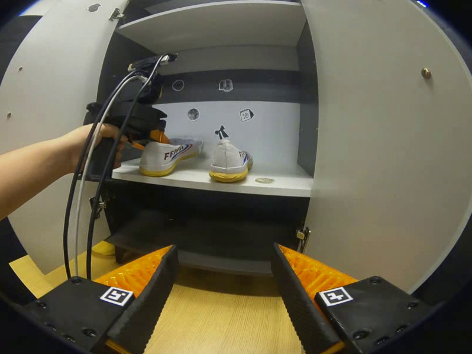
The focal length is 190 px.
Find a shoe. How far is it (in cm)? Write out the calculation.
Location: (229, 169)
Edges: (213, 155), (247, 174)
Size in the image = √((247 − 213)² + (174 − 155)²) = 39 px
Physical size ≈ 7.0 cm
Depth = focal length × physical size / size in the image = 190 × 7.0 / 39 = 34.1 cm
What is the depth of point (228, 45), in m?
0.504
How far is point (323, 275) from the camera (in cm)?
8.6
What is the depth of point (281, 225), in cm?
50.7
